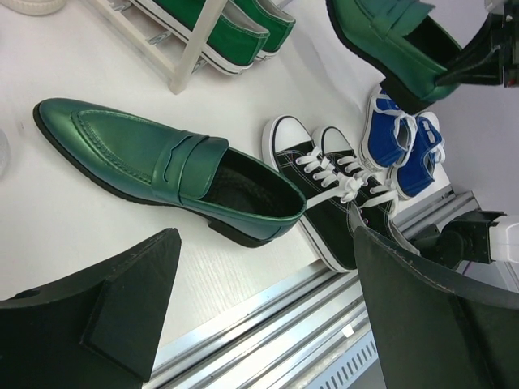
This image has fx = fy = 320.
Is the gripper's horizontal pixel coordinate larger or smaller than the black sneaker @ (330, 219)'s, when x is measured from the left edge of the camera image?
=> Smaller
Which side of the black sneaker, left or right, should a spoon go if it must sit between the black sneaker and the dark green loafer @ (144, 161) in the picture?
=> Left
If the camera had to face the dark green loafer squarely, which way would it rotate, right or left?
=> Left
